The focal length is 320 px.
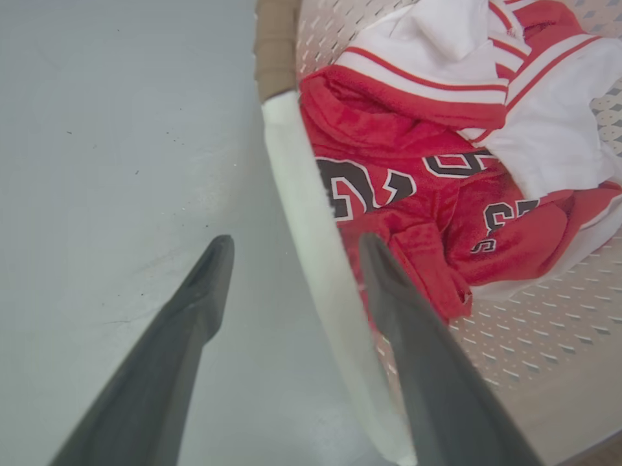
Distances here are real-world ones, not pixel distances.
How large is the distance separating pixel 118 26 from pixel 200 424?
329 mm

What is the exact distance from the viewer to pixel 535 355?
191 millimetres

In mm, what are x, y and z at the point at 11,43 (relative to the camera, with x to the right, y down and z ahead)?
(-222, -141, 214)

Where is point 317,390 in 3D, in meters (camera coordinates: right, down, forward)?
(0.006, 0.141, 0.287)

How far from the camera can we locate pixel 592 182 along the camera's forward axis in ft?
0.761

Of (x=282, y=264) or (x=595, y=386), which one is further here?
(x=282, y=264)

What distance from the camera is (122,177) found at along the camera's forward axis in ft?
0.794

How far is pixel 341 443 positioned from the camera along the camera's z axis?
29.5cm

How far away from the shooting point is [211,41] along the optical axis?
0.233 meters

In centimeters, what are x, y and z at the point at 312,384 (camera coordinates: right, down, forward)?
(0.1, 13.5, 28.5)

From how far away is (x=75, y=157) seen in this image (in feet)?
0.771

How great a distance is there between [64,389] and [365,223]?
280mm

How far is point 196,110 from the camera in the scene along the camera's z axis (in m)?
0.240

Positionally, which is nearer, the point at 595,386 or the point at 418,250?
the point at 595,386

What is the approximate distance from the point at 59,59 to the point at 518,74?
0.333 meters

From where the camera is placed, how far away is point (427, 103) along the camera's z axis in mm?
208

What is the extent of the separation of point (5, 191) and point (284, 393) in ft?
0.919

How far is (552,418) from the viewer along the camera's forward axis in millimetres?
153

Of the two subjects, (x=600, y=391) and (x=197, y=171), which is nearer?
(x=600, y=391)

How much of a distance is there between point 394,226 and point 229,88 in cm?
16.4

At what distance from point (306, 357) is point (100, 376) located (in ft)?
0.563
